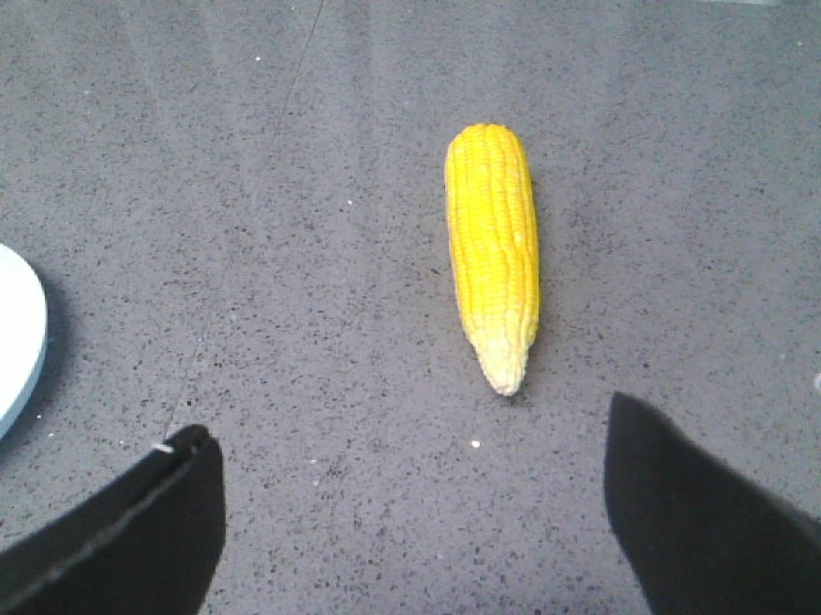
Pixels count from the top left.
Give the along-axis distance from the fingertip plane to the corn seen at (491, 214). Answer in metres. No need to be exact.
0.23 metres
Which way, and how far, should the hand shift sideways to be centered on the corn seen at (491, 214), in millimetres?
right by 41 millimetres
